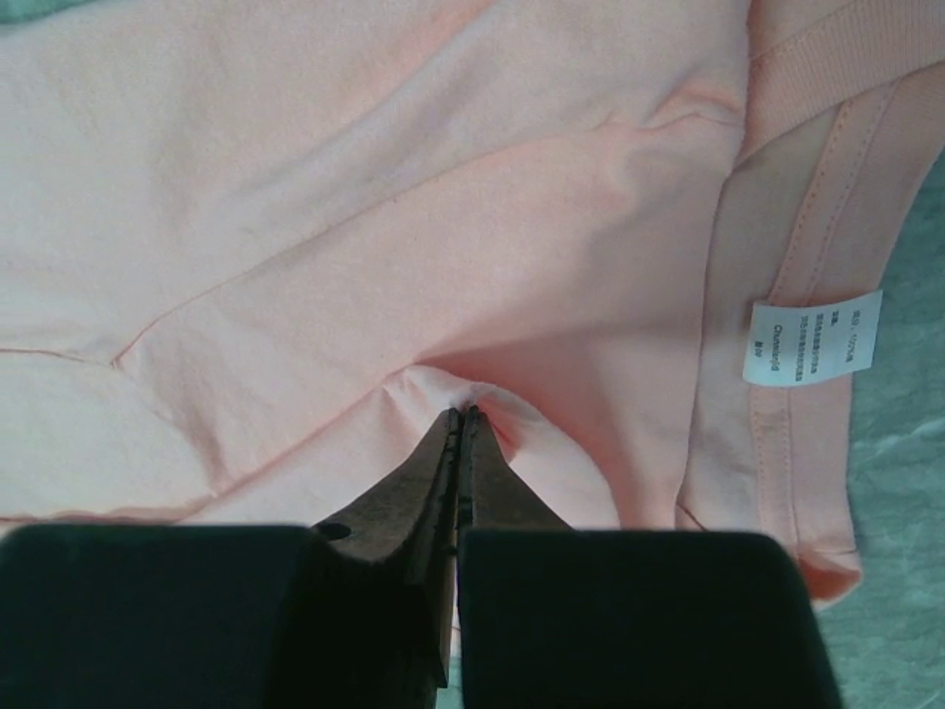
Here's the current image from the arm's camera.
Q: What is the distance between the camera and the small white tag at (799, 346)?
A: approximately 0.165 metres
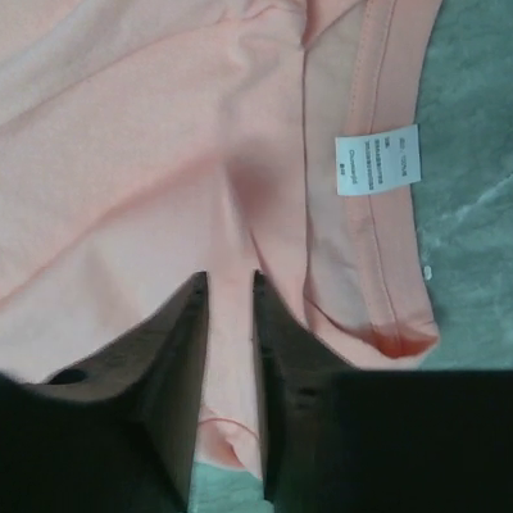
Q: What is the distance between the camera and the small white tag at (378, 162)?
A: approximately 0.207 metres
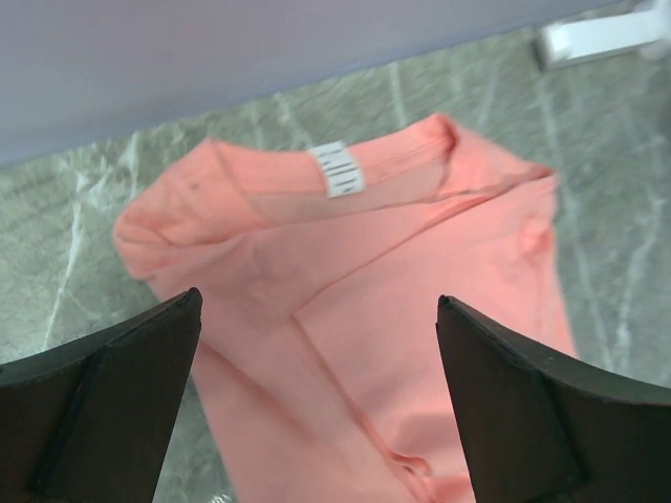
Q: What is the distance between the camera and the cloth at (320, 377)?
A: approximately 0.234 metres
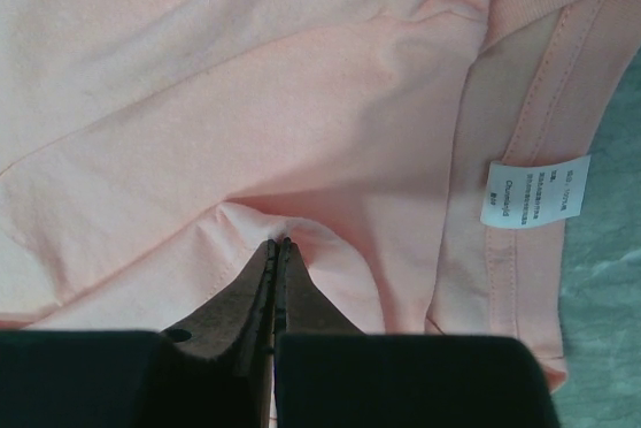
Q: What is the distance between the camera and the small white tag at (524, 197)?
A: approximately 0.163 metres
